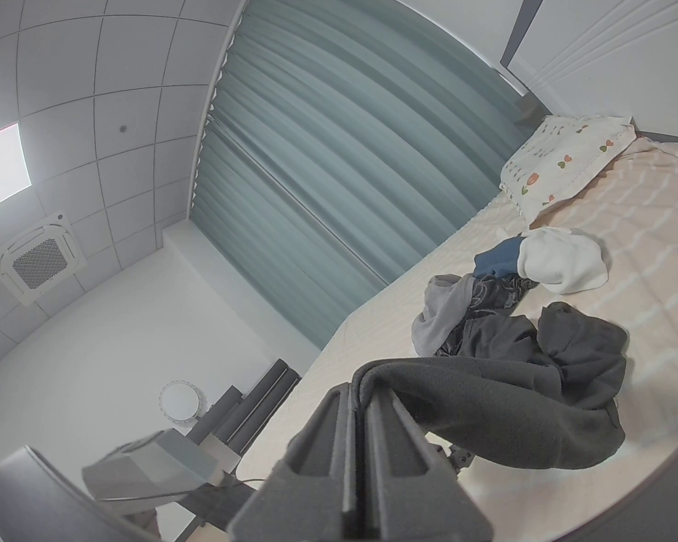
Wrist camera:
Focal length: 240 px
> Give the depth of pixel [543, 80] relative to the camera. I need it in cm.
The camera is 53.2cm from pixel [543, 80].
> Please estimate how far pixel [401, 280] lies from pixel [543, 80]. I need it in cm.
Estimated: 127.8cm.
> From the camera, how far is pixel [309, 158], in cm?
It's 183.4cm away.
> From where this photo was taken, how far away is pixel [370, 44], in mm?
I'd say 1171mm.
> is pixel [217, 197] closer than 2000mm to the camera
No
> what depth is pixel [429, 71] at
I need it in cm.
Depth: 112.2cm.
